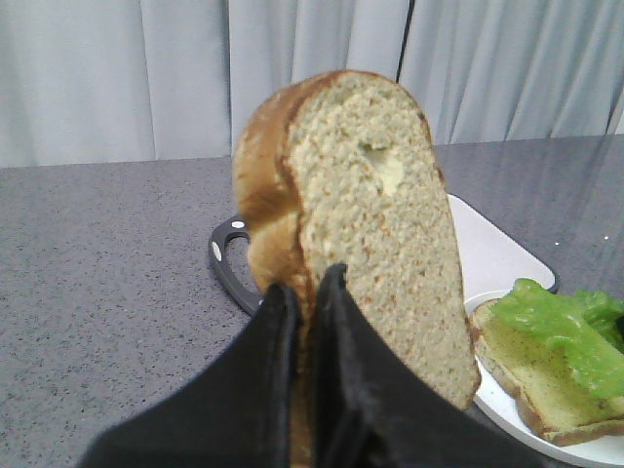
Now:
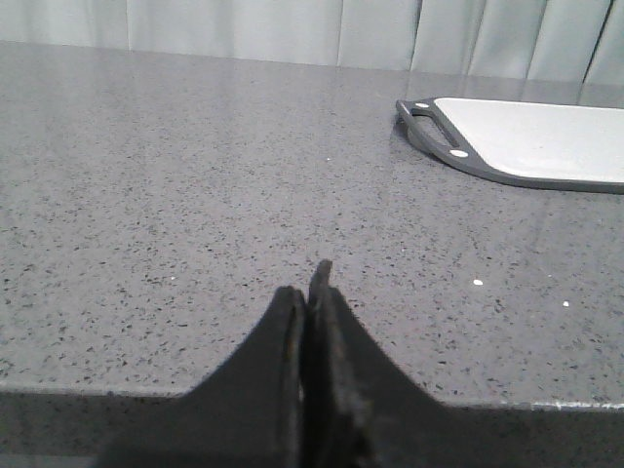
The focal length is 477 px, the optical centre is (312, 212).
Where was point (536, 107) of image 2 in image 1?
hidden
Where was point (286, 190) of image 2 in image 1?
[91, 412]
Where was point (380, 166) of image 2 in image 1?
[193, 338]
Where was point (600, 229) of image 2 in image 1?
hidden
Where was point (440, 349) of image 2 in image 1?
out of view
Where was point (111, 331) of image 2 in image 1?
out of view
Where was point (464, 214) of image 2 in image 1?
hidden
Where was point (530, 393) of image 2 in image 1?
out of view
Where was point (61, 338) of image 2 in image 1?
out of view
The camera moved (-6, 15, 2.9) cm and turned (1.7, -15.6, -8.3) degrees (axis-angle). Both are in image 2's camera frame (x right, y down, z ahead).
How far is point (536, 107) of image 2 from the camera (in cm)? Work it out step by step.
Same point in image 1: hidden, so can't triangulate
Estimated depth ≈ 57.1 cm
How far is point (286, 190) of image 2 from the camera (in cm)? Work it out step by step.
Same point in image 1: (91, 412)
Lens distortion: small
Corrected for the turn = (91, 412) rotated by (-1.7, 15.6, 8.3) degrees = (208, 388)
Parallax in y = 388 − 190 = 198 px
Pixels from centre = 388 − 212 = 176 px
Depth = (focal length × move down − pixels from centre × move ahead) / parallax = (477 × 15 − 176 × 2.9) / 198 = (7155 − 510.4) / 198 = 6644.6 / 198 = 33.6 cm
